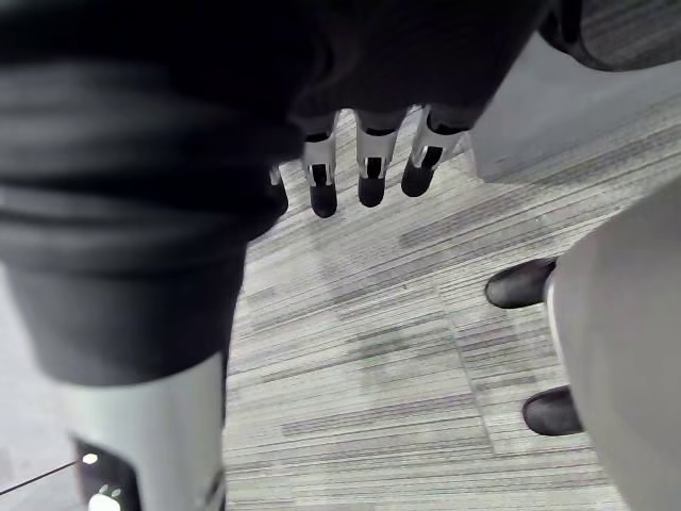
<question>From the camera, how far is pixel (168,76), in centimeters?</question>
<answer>The z-distance from the camera to pixel (168,76) is 3.8 centimeters.</answer>
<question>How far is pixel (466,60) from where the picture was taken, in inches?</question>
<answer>Pixel (466,60) is at a depth of 2.5 inches.</answer>
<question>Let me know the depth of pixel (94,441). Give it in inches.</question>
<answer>Pixel (94,441) appears at a camera distance of 2.4 inches.</answer>
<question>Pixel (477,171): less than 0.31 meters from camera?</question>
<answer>no</answer>
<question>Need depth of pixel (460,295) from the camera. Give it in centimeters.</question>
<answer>The z-distance from the camera to pixel (460,295) is 60.5 centimeters.</answer>
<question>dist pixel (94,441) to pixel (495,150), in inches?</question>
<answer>The distance from pixel (94,441) to pixel (495,150) is 25.0 inches.</answer>
